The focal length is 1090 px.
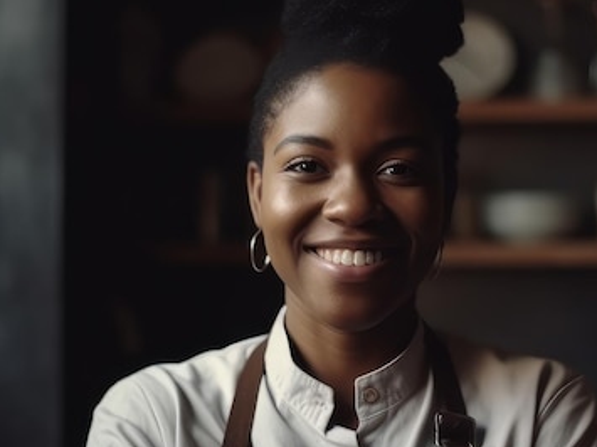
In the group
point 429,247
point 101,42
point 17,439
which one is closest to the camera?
point 429,247

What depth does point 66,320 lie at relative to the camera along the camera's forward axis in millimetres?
2452

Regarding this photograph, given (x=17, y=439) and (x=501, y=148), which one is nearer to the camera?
(x=17, y=439)

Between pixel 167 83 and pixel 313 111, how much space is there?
7.18ft

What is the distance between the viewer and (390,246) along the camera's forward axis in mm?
1361

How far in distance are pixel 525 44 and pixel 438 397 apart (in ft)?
7.15

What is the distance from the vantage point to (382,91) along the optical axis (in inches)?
53.9

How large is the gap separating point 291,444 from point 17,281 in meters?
1.19

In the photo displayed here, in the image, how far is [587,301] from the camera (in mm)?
3367

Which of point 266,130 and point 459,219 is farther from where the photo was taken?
point 459,219

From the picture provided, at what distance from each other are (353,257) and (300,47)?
0.98 feet

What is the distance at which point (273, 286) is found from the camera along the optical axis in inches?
137

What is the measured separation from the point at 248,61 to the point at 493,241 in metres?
0.94

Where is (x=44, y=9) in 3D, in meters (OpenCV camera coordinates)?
(-0.56, -0.47, 2.46)

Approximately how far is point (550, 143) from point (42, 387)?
1777mm

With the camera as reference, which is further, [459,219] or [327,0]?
[459,219]

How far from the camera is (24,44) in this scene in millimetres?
2448

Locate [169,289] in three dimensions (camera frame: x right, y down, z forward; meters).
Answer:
(-0.41, 0.21, 3.50)

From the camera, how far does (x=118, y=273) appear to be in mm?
3160

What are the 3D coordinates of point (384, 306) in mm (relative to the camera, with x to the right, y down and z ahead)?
(110, 107, 1393)

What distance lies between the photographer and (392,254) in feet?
4.48

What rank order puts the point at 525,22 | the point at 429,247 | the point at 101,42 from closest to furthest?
the point at 429,247 → the point at 101,42 → the point at 525,22

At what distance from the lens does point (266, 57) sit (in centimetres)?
344
